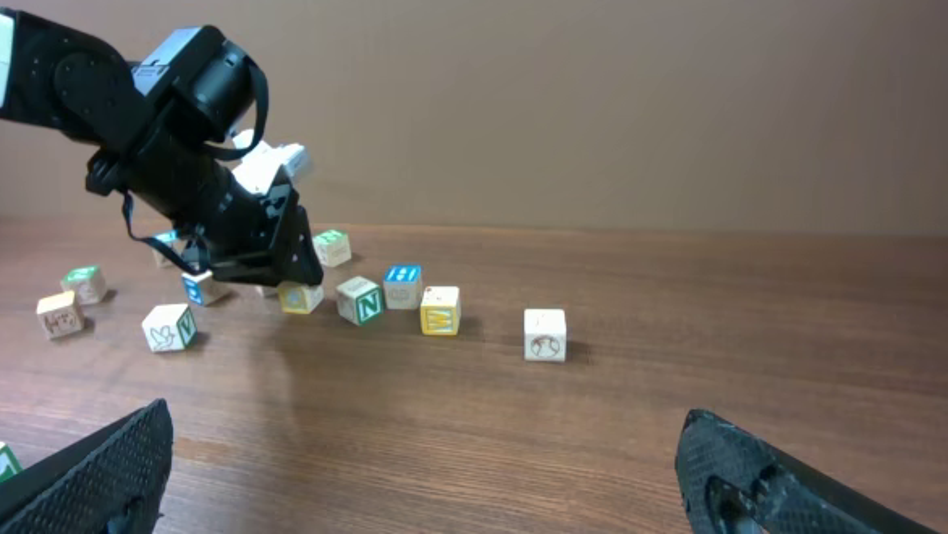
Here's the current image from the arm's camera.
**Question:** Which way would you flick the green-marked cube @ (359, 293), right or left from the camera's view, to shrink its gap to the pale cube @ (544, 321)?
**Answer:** right

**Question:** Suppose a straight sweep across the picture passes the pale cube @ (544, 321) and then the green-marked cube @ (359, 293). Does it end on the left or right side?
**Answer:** left

